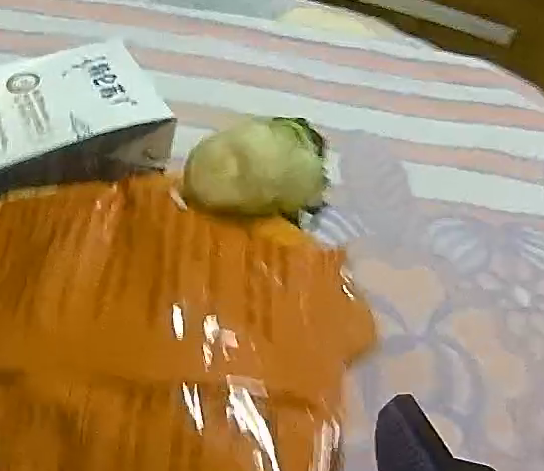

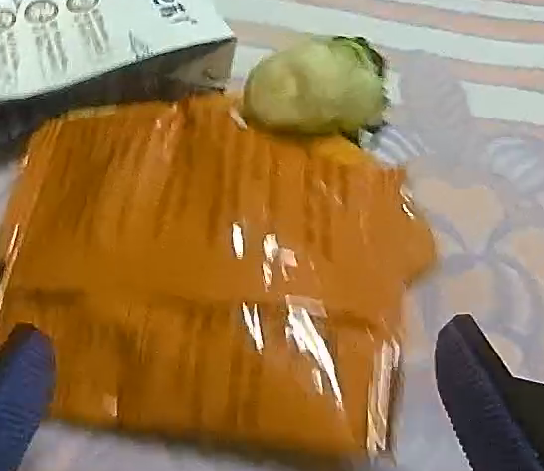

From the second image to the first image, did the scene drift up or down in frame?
down
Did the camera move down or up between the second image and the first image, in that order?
up
